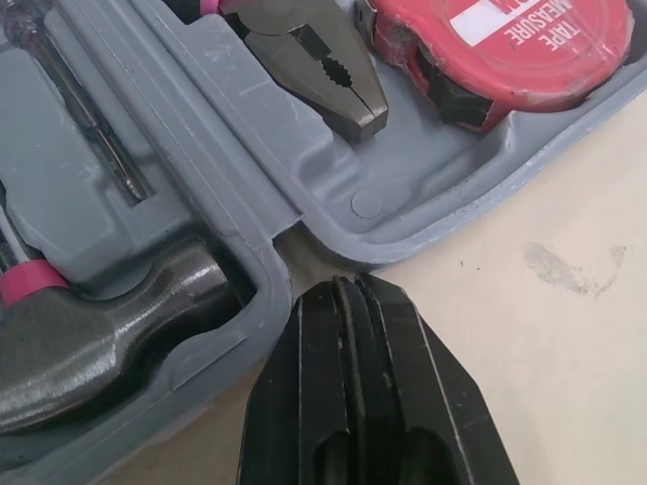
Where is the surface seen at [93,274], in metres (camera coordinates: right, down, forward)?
(-0.050, 0.007, 0.091)

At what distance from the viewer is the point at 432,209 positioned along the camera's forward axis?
97mm

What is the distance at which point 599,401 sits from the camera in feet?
0.335

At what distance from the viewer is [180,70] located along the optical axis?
0.105 m

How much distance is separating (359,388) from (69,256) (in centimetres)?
6.9

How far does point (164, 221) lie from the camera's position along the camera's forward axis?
96 mm

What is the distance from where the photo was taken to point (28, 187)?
0.315 ft

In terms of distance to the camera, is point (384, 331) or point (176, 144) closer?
point (384, 331)

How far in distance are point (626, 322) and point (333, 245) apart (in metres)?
0.082

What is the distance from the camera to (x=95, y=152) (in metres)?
0.102

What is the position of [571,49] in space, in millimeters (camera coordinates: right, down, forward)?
(64, -50, 109)

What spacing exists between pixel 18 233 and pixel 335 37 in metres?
0.091

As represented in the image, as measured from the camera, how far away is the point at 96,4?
0.364 ft

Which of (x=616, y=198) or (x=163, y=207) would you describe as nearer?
(x=163, y=207)

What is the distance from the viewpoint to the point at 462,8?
112 millimetres

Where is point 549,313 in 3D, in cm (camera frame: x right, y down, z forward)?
(5.8, 1.9, 10.9)

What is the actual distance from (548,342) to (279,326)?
70 mm

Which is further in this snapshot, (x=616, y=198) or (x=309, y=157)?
(x=616, y=198)

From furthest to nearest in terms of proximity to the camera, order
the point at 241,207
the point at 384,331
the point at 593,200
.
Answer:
the point at 593,200
the point at 241,207
the point at 384,331

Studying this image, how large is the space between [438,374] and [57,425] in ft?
0.235

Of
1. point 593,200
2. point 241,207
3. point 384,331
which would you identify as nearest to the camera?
point 384,331

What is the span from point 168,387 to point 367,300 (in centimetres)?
4.2

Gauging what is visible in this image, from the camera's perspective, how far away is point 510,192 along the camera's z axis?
0.097 m
